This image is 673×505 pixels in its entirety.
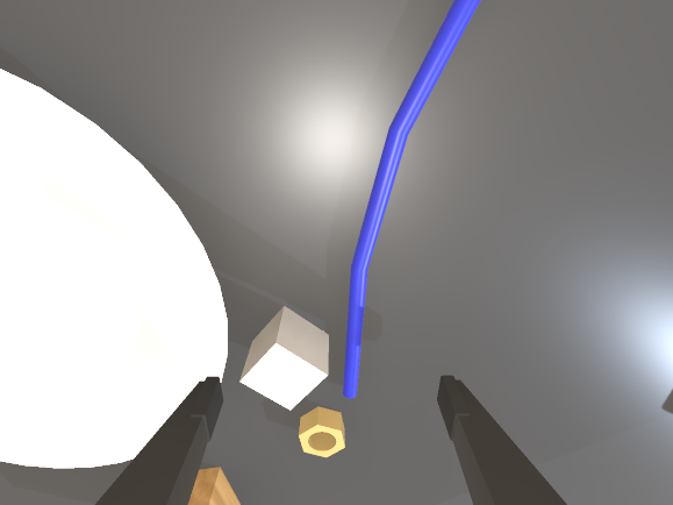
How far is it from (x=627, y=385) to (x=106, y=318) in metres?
0.222

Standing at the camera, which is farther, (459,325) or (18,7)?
(459,325)

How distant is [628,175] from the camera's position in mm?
124

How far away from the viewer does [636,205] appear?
0.128 metres

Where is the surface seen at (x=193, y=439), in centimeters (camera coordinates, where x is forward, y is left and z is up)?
(11.2, 4.5, -5.8)

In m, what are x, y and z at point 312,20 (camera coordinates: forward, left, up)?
(0.104, 0.007, 0.065)

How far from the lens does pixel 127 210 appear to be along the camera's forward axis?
115 millimetres

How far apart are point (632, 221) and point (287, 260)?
0.123 metres

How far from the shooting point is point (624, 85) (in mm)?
112

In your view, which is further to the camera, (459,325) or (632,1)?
(459,325)

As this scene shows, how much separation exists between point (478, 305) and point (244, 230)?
94 mm

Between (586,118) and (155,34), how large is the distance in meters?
0.132

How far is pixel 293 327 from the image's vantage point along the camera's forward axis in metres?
0.138

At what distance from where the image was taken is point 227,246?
134 millimetres

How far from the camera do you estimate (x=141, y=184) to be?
0.109 metres

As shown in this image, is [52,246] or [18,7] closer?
[18,7]

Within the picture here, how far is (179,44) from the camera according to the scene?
0.350ft
